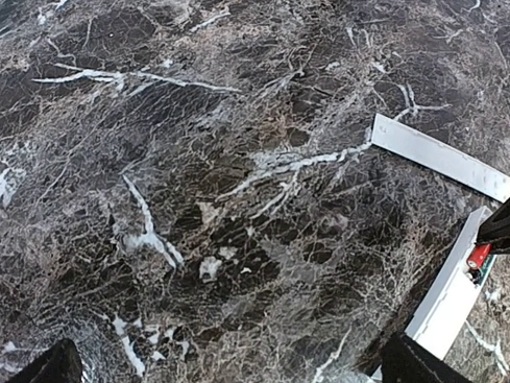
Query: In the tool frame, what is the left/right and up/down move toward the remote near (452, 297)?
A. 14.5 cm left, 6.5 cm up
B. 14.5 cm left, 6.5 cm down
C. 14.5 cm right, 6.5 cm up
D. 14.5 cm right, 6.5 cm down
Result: D
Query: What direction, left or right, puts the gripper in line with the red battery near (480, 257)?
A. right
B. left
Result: A
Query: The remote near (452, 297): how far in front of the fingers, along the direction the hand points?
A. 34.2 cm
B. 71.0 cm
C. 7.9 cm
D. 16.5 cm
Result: C
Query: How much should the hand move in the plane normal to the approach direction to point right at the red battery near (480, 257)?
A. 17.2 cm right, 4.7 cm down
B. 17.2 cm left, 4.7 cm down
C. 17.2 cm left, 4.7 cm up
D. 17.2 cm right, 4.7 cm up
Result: A
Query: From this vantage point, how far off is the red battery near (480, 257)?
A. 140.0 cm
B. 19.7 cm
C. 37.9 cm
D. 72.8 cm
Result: B
